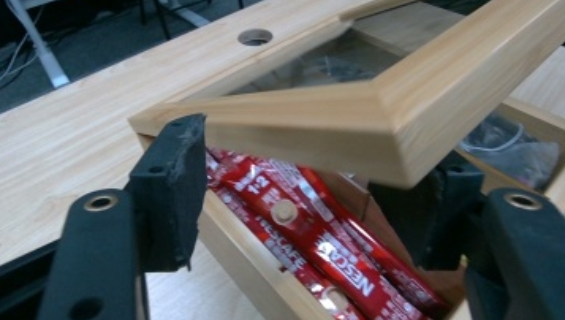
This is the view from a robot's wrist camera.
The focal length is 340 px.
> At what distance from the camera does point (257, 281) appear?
19.0 centimeters
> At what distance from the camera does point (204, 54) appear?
45.5 centimeters
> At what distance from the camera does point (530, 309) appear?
5.4 centimeters
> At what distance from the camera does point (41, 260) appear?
6.7 centimeters
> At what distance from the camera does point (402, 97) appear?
8.3 centimeters
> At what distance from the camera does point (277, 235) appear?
20.3 centimeters
